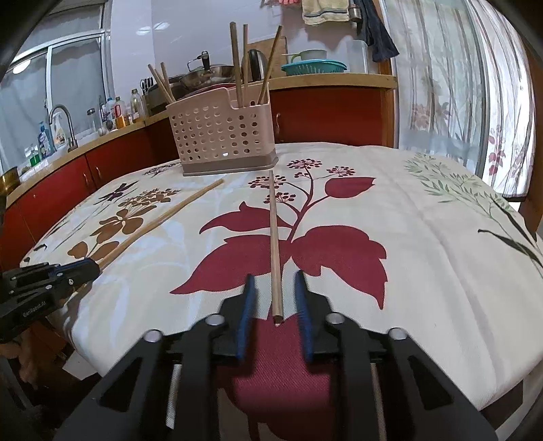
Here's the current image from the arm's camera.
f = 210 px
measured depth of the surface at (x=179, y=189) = 316 mm
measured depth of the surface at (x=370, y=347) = 63 mm
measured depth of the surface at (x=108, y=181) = 736 mm
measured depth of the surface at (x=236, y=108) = 280 mm
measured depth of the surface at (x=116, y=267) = 163 mm
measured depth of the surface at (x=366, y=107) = 482 mm
